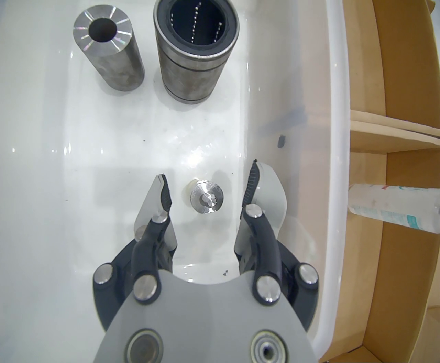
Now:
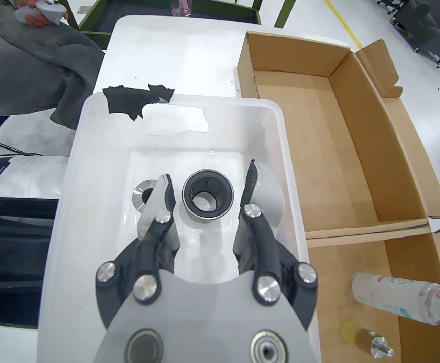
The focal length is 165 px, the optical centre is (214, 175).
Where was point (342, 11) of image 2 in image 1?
out of view
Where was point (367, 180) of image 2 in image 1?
[386, 88]
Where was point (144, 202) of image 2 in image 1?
[92, 41]
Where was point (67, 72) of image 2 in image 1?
out of view
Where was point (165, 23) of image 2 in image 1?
out of view
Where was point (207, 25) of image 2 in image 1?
out of view
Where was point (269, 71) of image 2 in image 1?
out of view
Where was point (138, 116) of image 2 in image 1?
out of view
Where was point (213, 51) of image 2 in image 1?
out of view
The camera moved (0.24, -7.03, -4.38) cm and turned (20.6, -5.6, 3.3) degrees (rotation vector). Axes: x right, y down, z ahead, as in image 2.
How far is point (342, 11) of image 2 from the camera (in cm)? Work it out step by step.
Match in image 1: out of view, so can't triangulate
Depth ≈ 188.9 cm
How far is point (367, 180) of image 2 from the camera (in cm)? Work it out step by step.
Match in image 1: (386, 88)
Lens distortion: too large to triangulate
Depth ≈ 26.3 cm
